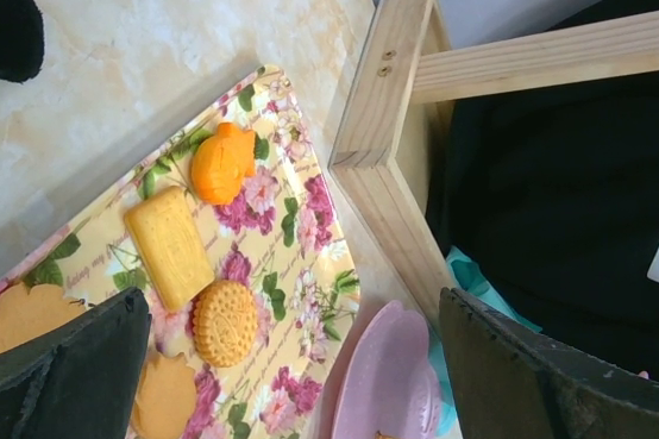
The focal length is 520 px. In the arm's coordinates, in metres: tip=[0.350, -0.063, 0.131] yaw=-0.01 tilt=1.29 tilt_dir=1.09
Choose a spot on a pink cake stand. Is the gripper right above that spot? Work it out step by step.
Pink cake stand: pixel (390, 400)
Going straight down, the gripper lands at: (53, 303)
Error right in the picture: about 0.378 m
Error up in the picture: about -0.089 m
Picture right, in the arm's axes = (cos(yaw), sin(yaw)) = (cos(-0.01), sin(-0.01)) = (1.000, -0.010)
Picture up, in the arm's axes = (-sin(yaw), cos(yaw)) = (0.010, 1.000)
Move = error right * picture right + error up * picture up = 0.378 * (1.000, -0.010) + (-0.089) * (0.010, 1.000) = (0.377, -0.093) m
New position = tip + move = (0.350, -0.063) + (0.377, -0.093) = (0.727, -0.156) m
Distance to move = sqrt(0.377^2 + (-0.093)^2) = 0.388 m
Lined up (within 0.02 m)? 0.388 >= 0.02, so no
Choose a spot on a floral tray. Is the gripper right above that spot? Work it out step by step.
Floral tray: pixel (271, 236)
Going straight down, the gripper lands at: (53, 303)
Error right in the picture: about 0.151 m
Error up in the picture: about 0.048 m
Picture right, in the arm's axes = (cos(yaw), sin(yaw)) = (cos(-0.01), sin(-0.01)) = (1.000, -0.010)
Picture up, in the arm's axes = (-sin(yaw), cos(yaw)) = (0.010, 1.000)
Move = error right * picture right + error up * picture up = 0.151 * (1.000, -0.010) + 0.048 * (0.010, 1.000) = (0.151, 0.046) m
New position = tip + move = (0.350, -0.063) + (0.151, 0.046) = (0.501, -0.017) m
Distance to move = sqrt(0.151^2 + 0.046^2) = 0.158 m
Lined up (within 0.02 m)? 0.158 >= 0.02, so no
